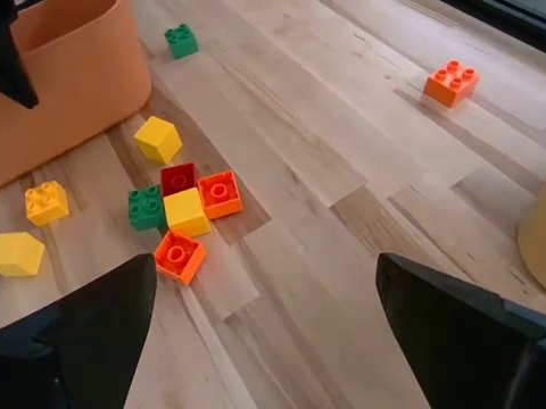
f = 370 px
From the camera's perspective, should a hand pushing the small yellow brick at <156, 135> sideways toward the gripper start on its right or left side?
left
To shove the green block at <179, 35> toward the middle of the image, which side of it do you press on, left or right?
left
With a gradient filter shading the upper part of the frame, which of the small yellow brick at <156, 135> or the yellow block at <13, 260> receives heavier shading?
the small yellow brick
Is the gripper's right side, from the camera's view, the side facing the small yellow brick at <156, 135>?
no
With a horizontal ruler's zero at the left edge of the photo, which has the smaller reading, the yellow block at <13, 260> or the green block at <179, 35>?
the yellow block
Is the claim 'the yellow block at <13, 260> is not on the right side of the photo' correct?
yes
